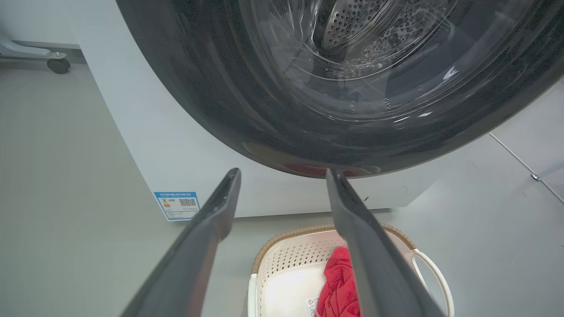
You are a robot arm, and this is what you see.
The direct distance between the basket at (282, 259) and point (493, 71) works out to 418 millimetres.
The range from the camera to the basket at (282, 259) is 391 millimetres.
In this image, the depth of point (355, 95) is roughly 289 millimetres.
The estimated distance from point (412, 85) to point (137, 206) is 556 millimetres.
The vector from point (482, 241) to point (89, 138) has a length of 1121 millimetres.
In this image, the depth of point (137, 206) is roughly 459 millimetres.
Straight-line distance, point (102, 204) to point (355, 95): 538 millimetres.
Relative to the camera, point (102, 204) sits at a depth of 446 millimetres.
